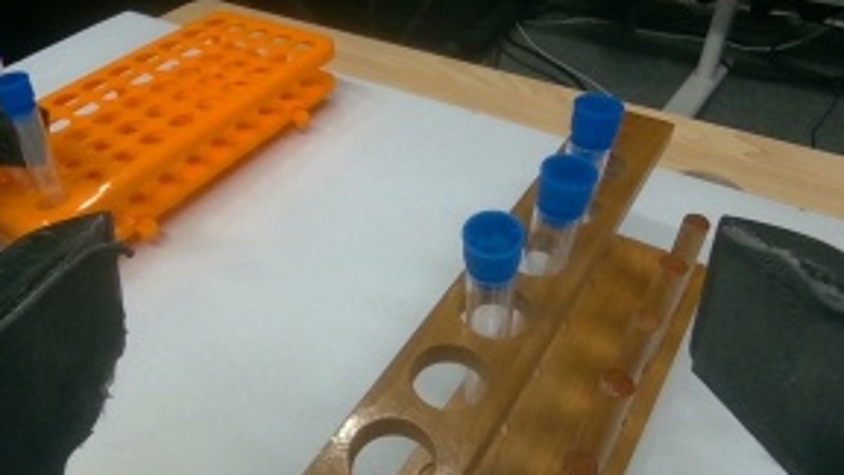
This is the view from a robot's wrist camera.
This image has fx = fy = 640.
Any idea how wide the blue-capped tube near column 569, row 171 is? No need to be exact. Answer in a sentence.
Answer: The real-world width of the blue-capped tube near column 569, row 171 is close to 14 millimeters.
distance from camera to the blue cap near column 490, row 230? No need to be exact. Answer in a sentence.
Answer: The photo places the blue cap near column 490, row 230 at a depth of 174 millimeters.
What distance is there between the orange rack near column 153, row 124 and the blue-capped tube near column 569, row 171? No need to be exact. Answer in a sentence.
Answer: A straight line from the orange rack near column 153, row 124 to the blue-capped tube near column 569, row 171 would be 263 millimeters long.
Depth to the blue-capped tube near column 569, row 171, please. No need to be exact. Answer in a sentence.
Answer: The depth at the blue-capped tube near column 569, row 171 is 188 millimeters.
